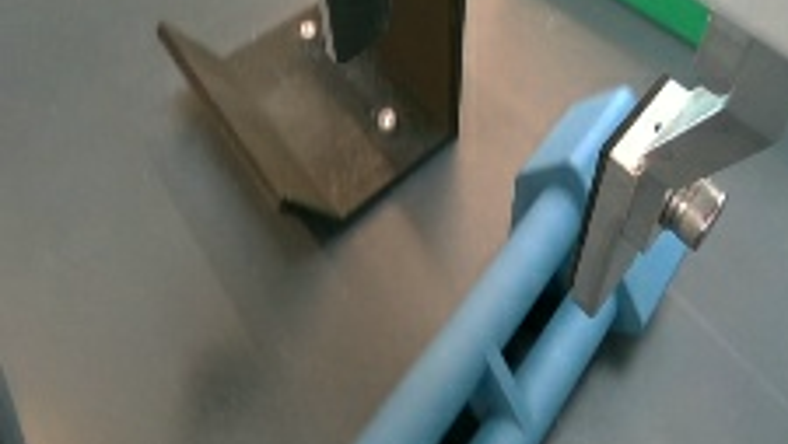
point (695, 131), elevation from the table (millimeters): 141
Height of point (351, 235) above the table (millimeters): 0
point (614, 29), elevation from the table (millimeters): 0
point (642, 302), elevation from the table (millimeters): 28
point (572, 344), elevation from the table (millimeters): 29
